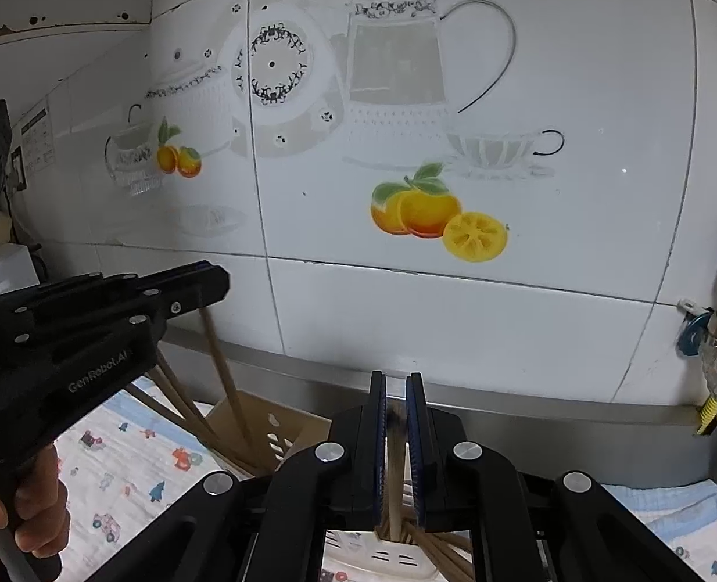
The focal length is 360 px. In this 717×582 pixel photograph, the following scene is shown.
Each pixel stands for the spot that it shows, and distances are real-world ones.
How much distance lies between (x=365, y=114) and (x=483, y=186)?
3.75 inches

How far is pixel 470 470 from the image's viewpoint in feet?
0.23

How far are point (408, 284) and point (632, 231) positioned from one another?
178 mm

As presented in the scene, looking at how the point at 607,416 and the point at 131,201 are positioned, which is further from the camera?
the point at 131,201

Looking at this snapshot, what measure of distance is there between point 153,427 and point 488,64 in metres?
0.54

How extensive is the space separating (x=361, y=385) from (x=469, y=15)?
313 mm

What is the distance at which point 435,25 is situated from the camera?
18.0 cm

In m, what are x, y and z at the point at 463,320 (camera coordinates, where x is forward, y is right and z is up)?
(0.277, 0.084, -0.024)

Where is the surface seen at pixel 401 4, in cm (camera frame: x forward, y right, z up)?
(17.9, 2.3, 18.9)

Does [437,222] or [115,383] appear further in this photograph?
[437,222]

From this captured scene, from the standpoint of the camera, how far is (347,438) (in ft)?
0.29

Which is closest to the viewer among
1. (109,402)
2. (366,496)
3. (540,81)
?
(366,496)

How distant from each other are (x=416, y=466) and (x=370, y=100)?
0.22 m

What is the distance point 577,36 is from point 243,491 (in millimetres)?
275

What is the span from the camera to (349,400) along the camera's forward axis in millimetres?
329

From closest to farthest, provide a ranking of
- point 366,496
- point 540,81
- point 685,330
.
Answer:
1. point 366,496
2. point 540,81
3. point 685,330

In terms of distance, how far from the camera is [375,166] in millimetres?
242

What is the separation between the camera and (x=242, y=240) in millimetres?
315

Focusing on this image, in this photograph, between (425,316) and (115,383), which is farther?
(425,316)

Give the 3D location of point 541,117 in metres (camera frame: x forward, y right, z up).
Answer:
(0.187, 0.114, 0.112)

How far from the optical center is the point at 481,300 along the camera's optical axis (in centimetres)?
26.4

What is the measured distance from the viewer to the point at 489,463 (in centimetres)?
7.2

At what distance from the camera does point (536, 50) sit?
0.545 ft
